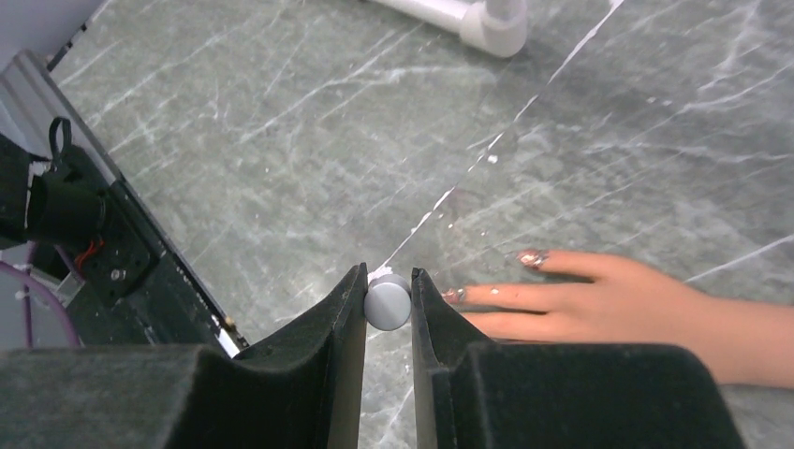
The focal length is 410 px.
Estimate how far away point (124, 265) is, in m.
0.395
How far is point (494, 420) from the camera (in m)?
0.029
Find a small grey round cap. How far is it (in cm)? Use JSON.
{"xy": [387, 299], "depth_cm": 12.7}
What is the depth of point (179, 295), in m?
0.381
